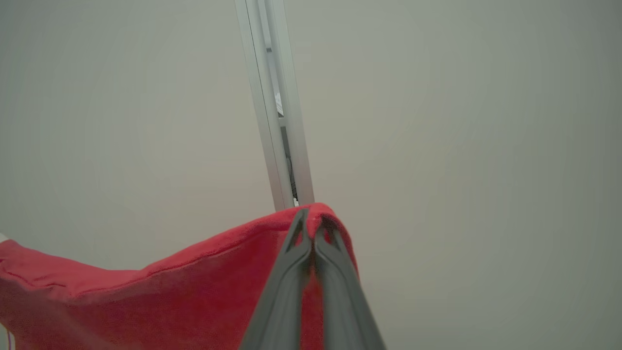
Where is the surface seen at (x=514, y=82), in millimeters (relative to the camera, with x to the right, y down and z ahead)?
(331, -150, 379)

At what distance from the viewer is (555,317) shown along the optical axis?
41.4 centimetres

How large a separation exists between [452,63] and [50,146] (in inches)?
32.75

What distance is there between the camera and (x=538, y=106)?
0.38m

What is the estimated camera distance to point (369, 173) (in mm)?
443

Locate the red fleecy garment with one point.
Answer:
(170,292)

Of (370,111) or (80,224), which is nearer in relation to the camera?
(370,111)

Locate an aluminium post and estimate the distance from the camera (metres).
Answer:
(274, 122), 0.452 metres

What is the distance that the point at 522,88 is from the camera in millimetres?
378

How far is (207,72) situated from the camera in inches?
17.55

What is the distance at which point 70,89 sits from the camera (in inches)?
19.13

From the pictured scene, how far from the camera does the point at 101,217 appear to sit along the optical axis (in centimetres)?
51.7

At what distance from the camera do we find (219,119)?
457mm

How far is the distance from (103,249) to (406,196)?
0.66 meters

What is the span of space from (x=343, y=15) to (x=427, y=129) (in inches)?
9.55

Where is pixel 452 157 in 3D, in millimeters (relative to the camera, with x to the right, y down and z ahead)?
(245, -30, 414)

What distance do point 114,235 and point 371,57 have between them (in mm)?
642
